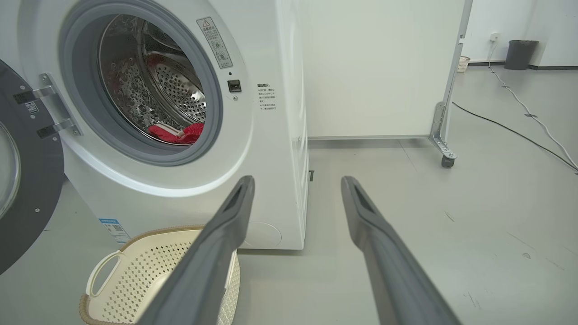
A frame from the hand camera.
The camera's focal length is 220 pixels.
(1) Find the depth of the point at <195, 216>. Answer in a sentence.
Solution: Relative to the camera, the point at <195, 216> sits at a depth of 53.2 cm.
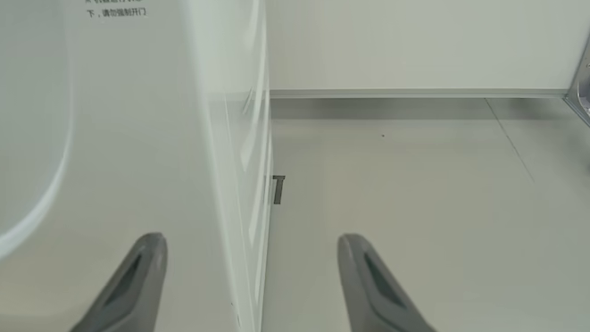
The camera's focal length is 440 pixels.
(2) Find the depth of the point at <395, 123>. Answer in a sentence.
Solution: Relative to the camera, the point at <395, 123> sits at a depth of 90.5 cm.
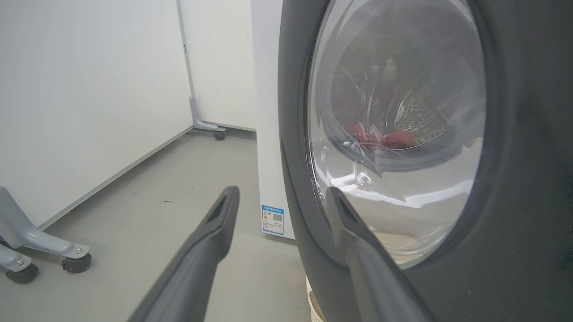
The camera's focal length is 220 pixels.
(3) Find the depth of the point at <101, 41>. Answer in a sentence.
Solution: Relative to the camera, the point at <101, 41> sits at a depth of 71.0 cm.
